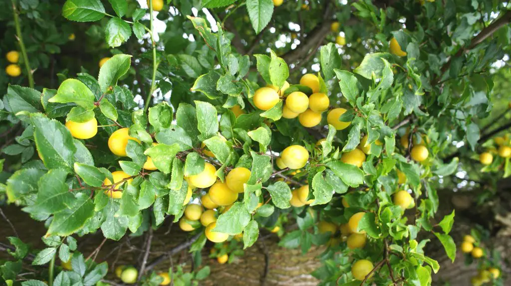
The camera depth at the surface at 120,63 is 14.2 inches.
The range from the camera to the light green leaf at 74,94 is 13.0 inches.
The direct distance between the yellow fruit on branch at 83,129 and the green leaf at 54,142 works out to 2.0 inches.
The depth of the green leaf at 54,142 is 12.2 inches.
